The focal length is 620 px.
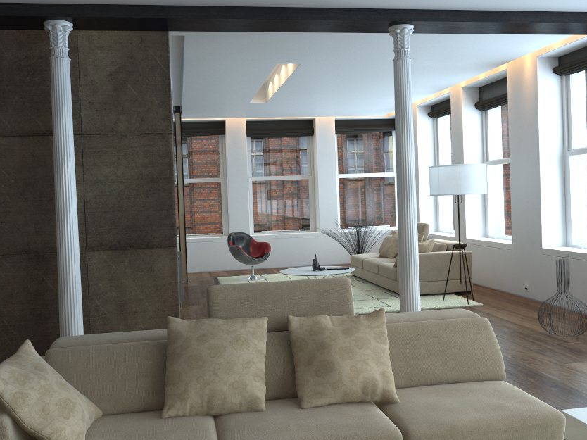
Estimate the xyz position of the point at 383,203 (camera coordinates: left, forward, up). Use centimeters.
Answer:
(-191, 1328, 35)

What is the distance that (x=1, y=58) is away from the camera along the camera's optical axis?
522 centimetres

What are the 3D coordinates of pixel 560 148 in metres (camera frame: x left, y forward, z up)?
(-3.27, 7.68, 0.88)

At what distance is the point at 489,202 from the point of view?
9585mm

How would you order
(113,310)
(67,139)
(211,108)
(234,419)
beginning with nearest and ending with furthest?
1. (234,419)
2. (67,139)
3. (113,310)
4. (211,108)

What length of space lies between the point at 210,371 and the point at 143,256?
2721 millimetres

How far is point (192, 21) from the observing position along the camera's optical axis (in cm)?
516

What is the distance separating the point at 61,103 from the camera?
5.04m

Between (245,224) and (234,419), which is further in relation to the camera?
(245,224)

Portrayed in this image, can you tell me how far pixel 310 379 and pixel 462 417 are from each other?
718 millimetres

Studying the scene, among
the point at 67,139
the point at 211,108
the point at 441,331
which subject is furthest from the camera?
the point at 211,108

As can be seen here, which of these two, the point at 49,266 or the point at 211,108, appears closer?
the point at 49,266

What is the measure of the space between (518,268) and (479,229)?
1567mm

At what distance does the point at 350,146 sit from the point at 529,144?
565 centimetres

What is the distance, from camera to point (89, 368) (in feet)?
9.97

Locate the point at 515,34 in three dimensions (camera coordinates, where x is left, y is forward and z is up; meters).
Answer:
(-2.14, 6.01, 1.79)

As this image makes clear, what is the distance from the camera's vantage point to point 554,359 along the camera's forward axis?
16.9 feet

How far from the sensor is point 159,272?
5507 mm

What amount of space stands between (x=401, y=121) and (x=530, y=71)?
3.07 m

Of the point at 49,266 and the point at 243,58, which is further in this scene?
the point at 243,58

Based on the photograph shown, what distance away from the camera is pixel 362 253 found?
455 inches

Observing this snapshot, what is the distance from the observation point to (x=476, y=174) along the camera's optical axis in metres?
7.53

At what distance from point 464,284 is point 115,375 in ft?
20.6
